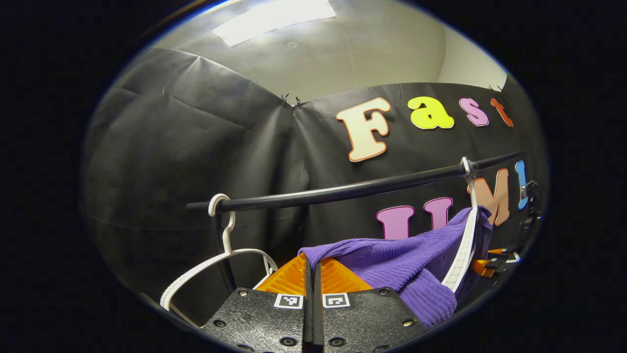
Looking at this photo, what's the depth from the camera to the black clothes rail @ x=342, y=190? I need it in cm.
15.8

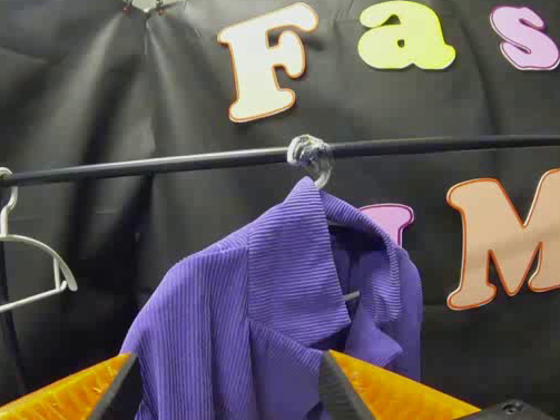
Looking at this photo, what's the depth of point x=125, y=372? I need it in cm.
11.8

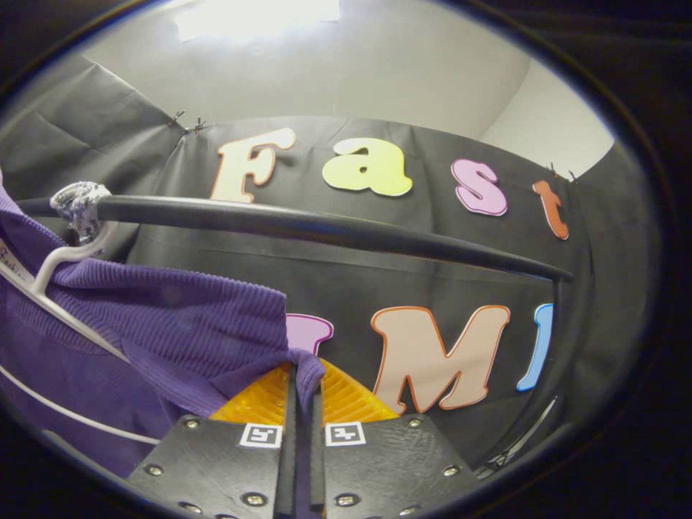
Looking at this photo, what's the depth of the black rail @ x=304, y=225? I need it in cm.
11.9

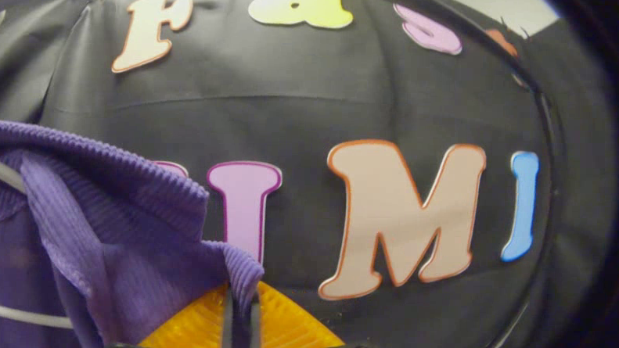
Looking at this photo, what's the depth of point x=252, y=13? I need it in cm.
45.6

